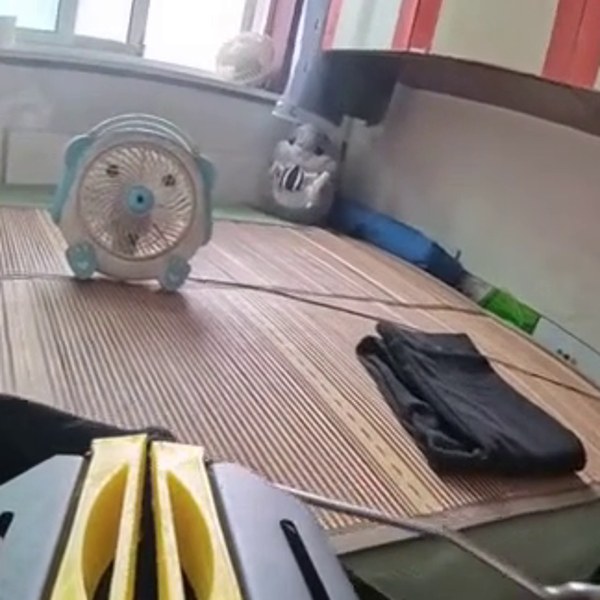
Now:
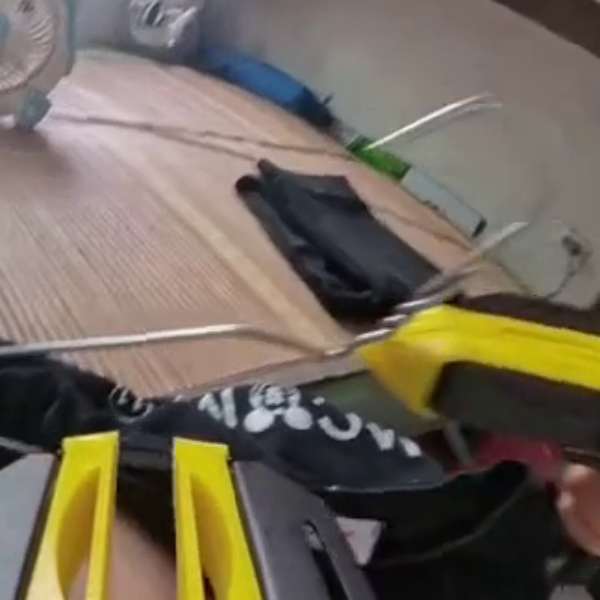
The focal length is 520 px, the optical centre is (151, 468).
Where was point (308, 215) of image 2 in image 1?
[423, 374]
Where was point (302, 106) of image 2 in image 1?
[432, 262]
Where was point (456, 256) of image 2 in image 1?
[584, 409]
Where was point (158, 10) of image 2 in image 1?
[296, 173]
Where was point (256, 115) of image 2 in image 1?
[385, 274]
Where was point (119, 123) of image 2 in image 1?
[254, 286]
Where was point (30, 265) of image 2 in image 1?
[158, 418]
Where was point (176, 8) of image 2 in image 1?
[312, 171]
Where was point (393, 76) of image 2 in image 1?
[517, 226]
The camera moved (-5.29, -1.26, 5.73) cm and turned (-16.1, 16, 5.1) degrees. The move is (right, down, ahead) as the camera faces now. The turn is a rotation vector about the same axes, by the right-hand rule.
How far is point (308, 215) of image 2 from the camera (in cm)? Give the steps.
Same point in image 1: (423, 374)
Lens distortion: too large to triangulate
Estimated depth ≈ 82.3 cm
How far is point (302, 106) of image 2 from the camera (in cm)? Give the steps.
Same point in image 1: (432, 262)
Lens distortion: too large to triangulate
Estimated depth ≈ 159.9 cm
